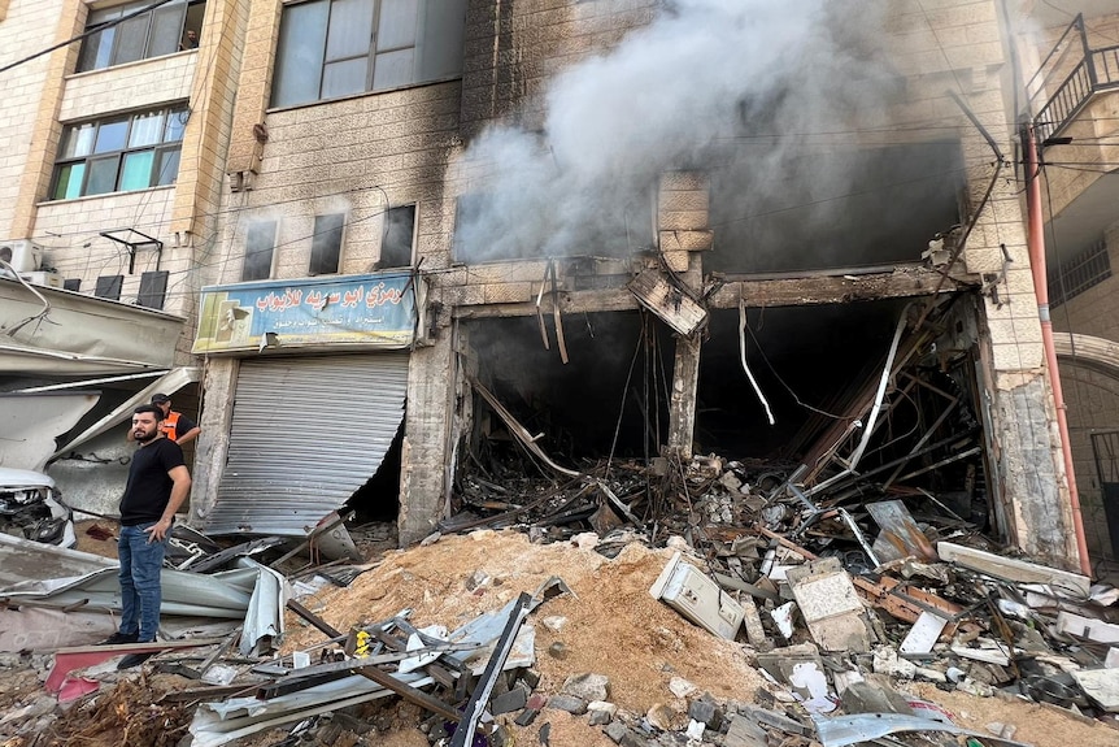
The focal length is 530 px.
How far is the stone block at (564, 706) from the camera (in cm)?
316.0
